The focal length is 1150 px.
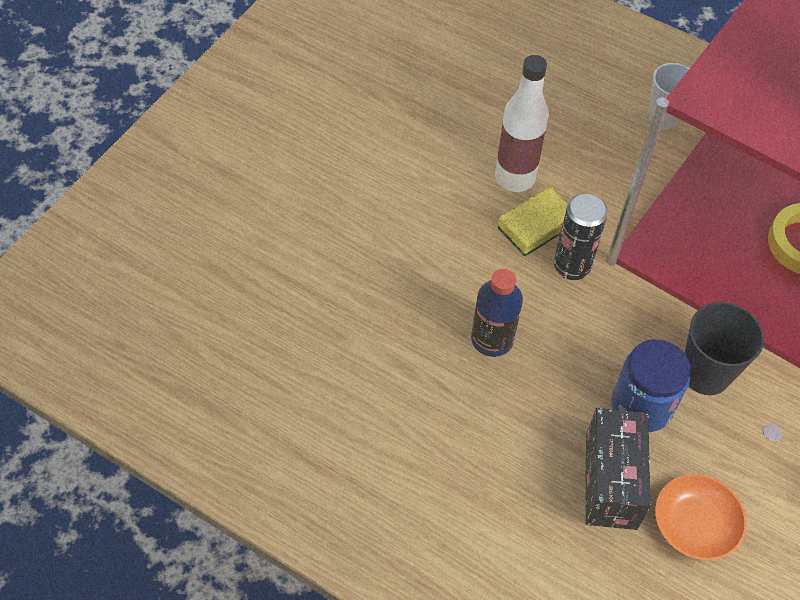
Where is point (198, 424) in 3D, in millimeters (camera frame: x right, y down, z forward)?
(-254, 157, 1449)

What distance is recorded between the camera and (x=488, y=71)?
1.78 m

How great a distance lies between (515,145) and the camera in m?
1.58

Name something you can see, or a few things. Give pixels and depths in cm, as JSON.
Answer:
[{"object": "jar", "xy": [653, 382], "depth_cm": 137.6}, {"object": "bottle", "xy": [497, 314], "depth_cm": 142.7}]

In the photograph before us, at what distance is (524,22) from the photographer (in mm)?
1844

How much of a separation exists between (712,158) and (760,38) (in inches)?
12.72

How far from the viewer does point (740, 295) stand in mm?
1560

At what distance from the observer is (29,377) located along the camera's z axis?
4.848 ft

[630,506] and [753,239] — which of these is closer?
[630,506]

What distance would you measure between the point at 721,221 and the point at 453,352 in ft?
1.44

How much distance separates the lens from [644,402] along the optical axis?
1392mm

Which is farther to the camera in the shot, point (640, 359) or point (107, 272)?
point (107, 272)

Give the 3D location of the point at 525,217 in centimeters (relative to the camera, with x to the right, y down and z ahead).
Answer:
(17.5, -11.5, 160.3)

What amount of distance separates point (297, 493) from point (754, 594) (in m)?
0.56

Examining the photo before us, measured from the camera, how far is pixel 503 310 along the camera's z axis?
4.672ft

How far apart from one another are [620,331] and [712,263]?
0.563ft

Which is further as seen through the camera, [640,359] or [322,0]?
[322,0]

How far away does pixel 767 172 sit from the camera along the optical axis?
1677mm
